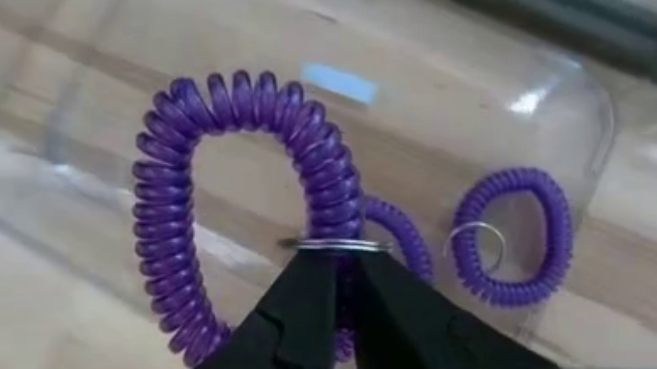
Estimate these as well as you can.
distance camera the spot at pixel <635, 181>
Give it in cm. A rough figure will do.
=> 23 cm
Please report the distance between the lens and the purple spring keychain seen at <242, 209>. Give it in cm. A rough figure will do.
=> 24 cm
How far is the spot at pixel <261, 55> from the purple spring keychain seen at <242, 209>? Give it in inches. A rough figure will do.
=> 3 in
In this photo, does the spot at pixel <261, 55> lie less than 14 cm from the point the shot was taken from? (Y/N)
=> N
